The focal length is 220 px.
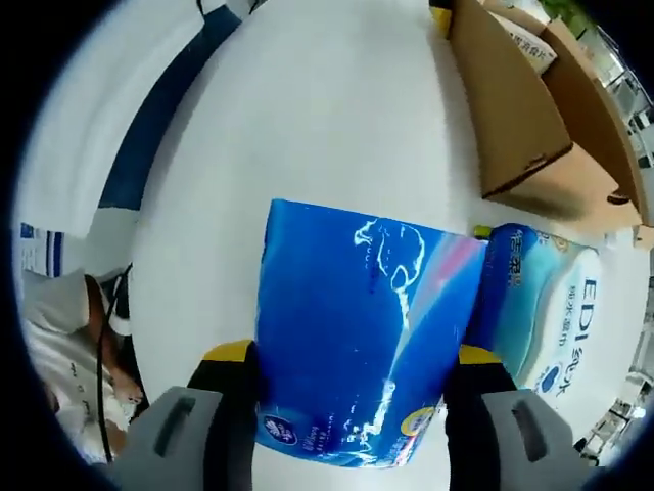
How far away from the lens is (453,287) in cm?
7.0

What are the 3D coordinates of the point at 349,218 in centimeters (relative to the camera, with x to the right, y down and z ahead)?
(0.3, -1.1, 7.4)

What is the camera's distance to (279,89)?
0.146 metres

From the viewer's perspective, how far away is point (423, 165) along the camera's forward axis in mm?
135

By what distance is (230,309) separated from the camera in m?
0.137

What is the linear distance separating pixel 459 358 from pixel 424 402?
2.5cm

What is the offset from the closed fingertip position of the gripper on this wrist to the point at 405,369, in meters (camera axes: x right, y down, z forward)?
(0.012, -0.011, -0.059)

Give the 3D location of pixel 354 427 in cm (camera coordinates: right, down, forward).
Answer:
(0.5, 7.2, 6.7)

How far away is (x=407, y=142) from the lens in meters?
0.136

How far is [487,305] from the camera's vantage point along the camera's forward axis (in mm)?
104

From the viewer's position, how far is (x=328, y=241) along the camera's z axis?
7.4 centimetres

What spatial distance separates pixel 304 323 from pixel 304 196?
90 mm

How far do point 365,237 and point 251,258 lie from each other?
96mm

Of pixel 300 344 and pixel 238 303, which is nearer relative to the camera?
pixel 300 344

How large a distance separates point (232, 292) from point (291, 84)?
0.593 ft

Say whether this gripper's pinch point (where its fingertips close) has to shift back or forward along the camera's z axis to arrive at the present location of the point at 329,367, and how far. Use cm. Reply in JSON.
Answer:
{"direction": "back", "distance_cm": 5.7}

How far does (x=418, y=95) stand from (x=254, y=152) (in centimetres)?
14.2

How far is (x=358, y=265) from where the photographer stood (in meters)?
0.072

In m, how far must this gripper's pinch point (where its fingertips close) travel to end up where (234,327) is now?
0.090

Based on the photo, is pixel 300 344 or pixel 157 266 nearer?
pixel 300 344

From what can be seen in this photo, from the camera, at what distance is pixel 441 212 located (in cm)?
13.2

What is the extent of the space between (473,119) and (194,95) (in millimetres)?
292

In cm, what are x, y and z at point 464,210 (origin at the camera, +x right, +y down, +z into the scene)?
(8.6, -2.9, 13.2)

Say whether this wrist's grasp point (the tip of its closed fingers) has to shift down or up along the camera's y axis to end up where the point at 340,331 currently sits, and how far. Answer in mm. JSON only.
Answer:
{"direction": "up", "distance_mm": 27}

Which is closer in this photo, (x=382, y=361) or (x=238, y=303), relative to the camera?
(x=382, y=361)
